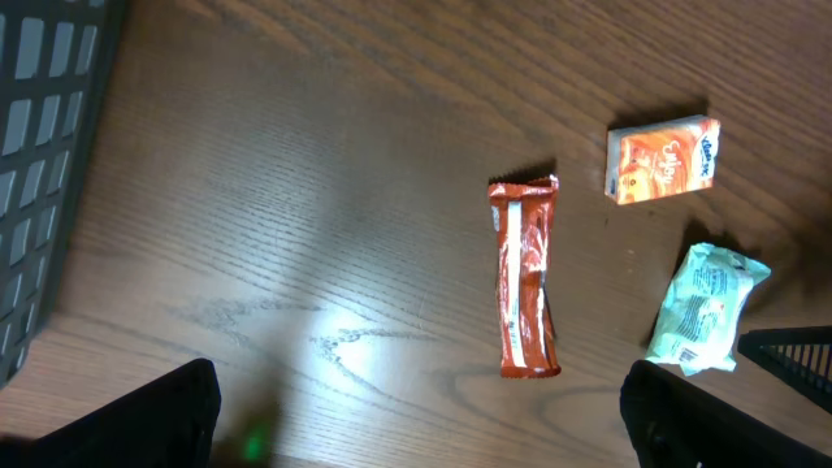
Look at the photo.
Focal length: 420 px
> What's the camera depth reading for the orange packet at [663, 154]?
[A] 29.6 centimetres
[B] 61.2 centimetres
A
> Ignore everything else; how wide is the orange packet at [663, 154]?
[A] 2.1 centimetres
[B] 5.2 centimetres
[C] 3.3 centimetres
B
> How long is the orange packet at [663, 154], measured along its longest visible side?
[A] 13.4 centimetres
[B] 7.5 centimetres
B
